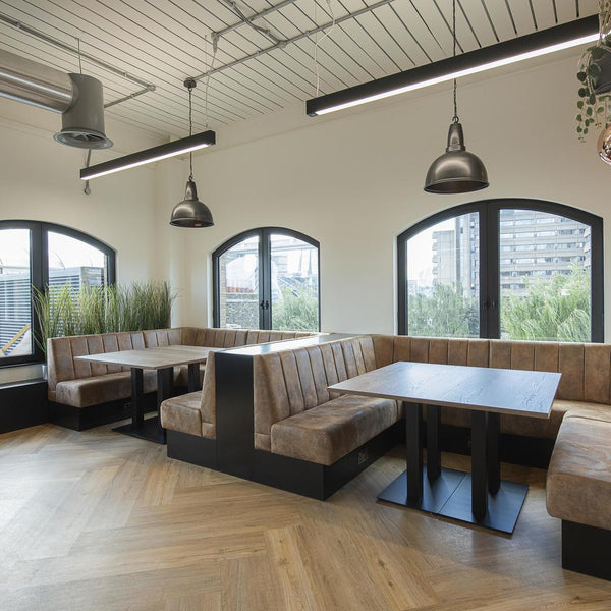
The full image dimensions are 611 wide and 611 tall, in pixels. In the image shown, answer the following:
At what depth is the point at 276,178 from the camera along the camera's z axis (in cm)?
569

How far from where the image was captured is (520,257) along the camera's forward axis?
4.30 m

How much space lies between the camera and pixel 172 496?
301 cm

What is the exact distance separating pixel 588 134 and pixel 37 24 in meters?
4.83

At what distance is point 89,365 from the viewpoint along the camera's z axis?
4.95 metres

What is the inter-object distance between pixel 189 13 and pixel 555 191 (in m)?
3.52

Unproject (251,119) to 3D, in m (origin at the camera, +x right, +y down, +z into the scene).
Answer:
(-0.73, -2.49, 5.87)

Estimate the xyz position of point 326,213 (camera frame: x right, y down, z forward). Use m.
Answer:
(0.25, -1.11, 5.30)

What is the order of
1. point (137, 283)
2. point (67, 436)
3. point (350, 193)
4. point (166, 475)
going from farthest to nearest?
point (137, 283) > point (350, 193) > point (67, 436) > point (166, 475)

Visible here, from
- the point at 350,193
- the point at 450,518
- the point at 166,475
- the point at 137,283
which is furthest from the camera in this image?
the point at 137,283

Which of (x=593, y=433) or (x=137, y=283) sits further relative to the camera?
(x=137, y=283)

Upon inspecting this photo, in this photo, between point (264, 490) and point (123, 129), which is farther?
point (123, 129)

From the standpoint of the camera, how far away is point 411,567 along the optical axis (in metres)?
2.21

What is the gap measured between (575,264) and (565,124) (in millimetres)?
1261

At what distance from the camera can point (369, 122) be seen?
16.3 ft

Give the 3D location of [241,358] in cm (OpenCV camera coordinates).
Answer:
(-46, 39, 320)

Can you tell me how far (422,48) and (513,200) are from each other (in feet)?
5.55

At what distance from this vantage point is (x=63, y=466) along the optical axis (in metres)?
3.54

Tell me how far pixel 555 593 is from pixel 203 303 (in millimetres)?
5357

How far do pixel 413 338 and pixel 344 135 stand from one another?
2.51 m

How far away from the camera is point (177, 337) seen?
6.01 metres

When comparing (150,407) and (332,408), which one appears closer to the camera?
(332,408)

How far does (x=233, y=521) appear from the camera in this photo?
105 inches
